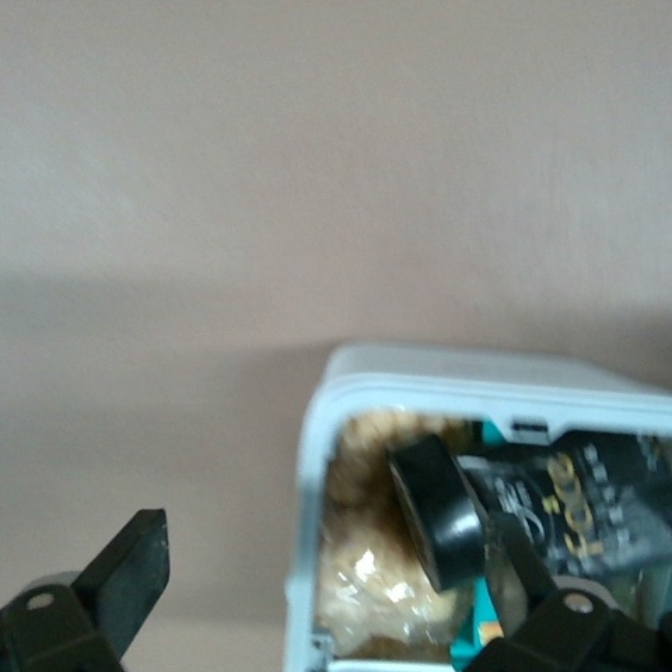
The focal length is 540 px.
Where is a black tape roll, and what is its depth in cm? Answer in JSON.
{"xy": [436, 496], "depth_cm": 18.9}
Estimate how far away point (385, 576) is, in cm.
20.9
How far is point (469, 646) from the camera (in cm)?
21.2
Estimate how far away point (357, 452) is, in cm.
21.3
